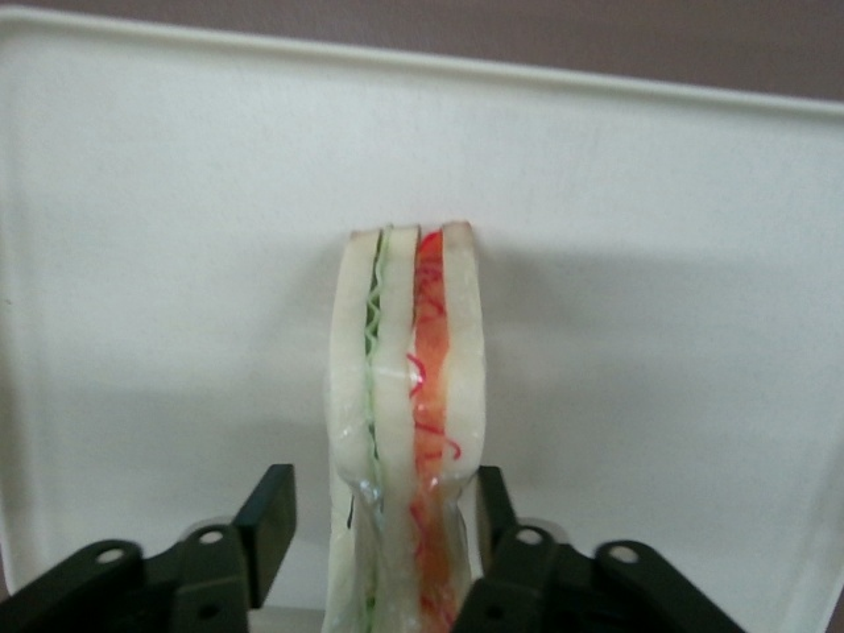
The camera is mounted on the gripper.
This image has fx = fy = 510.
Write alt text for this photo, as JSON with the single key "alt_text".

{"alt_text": "A plastic-wrapped sandwich with green and orange-red fillings between the black jaws of a gripper, over a white tray."}

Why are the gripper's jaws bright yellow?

The gripper's jaws are actually black, not yellow.

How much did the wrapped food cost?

Can't tell from the photo.

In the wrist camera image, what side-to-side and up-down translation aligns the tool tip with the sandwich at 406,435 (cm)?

Right 0.7 cm, up 2.6 cm.

